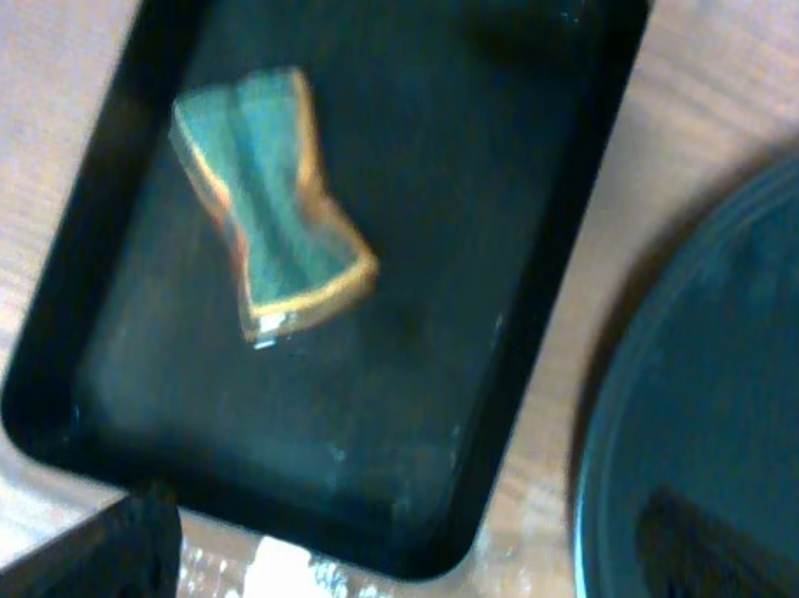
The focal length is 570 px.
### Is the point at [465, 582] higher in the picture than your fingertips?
No

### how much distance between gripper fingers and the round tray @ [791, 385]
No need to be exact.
About 24 cm

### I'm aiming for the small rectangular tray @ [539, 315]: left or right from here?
Right

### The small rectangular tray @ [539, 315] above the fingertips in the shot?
Yes

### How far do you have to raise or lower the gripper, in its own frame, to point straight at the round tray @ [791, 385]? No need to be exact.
Down: 7 cm

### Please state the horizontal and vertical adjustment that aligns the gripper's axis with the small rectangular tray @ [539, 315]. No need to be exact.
Right: 5 cm, down: 3 cm

